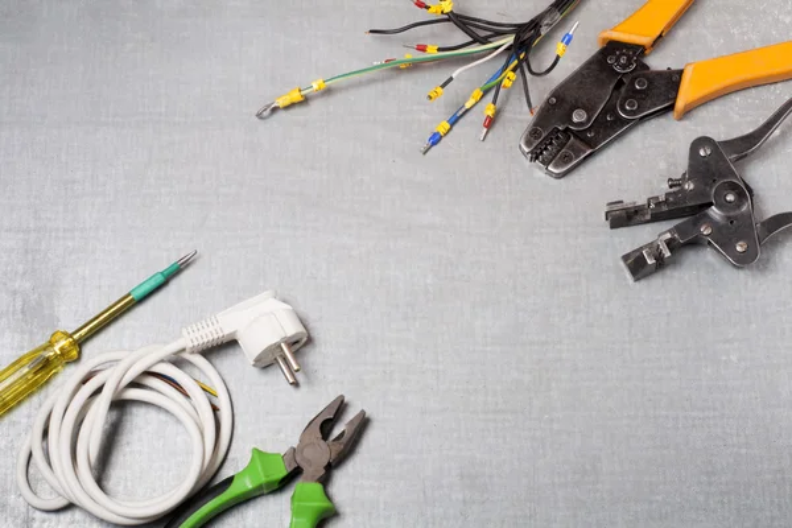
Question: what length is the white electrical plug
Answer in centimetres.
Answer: 6.0 cm

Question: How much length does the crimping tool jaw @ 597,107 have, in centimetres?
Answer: 9.3 cm

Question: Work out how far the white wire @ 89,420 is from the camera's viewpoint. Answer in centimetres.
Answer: 67.8 cm

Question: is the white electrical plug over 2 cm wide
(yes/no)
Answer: yes

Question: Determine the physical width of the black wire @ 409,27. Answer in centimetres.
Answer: 0.3 cm

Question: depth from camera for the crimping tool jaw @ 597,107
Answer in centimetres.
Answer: 76.1 cm

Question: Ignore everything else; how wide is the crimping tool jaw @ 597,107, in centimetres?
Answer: 4.2 cm

